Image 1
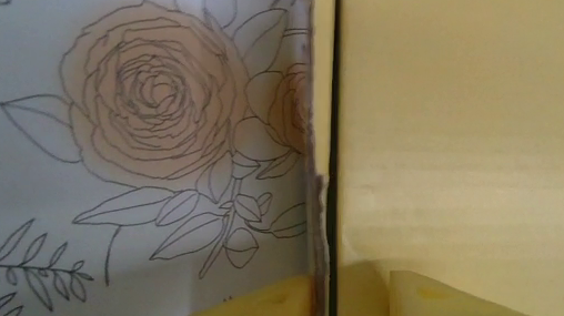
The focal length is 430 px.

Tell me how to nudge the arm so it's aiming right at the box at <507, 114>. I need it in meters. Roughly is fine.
right 0.04 meters and up 0.03 meters

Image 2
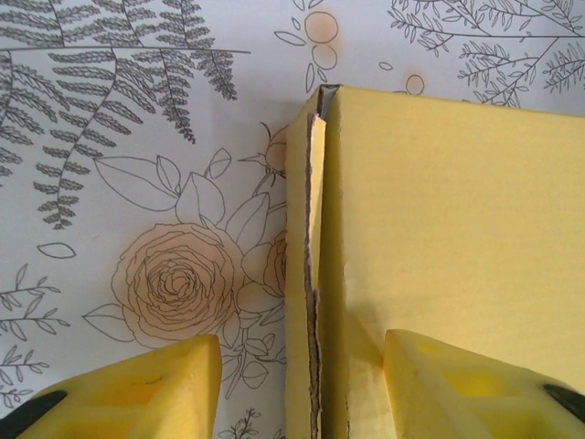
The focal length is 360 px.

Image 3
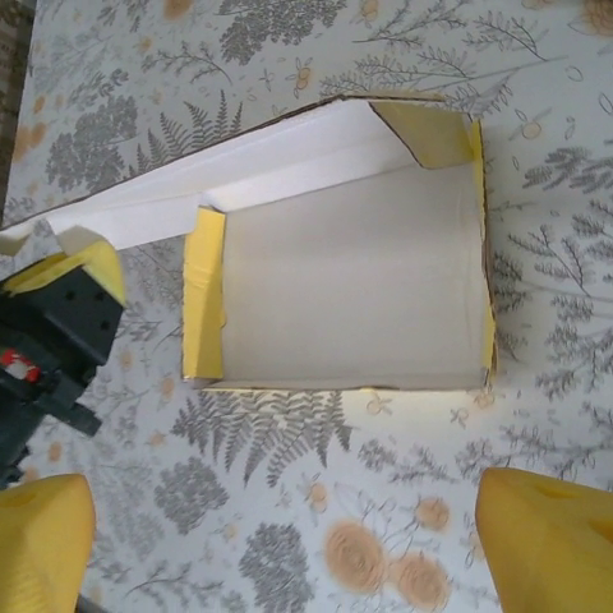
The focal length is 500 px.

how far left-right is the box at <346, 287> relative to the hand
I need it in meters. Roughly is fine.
right 0.04 meters

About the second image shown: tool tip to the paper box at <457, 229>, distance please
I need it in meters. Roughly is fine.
0.06 meters

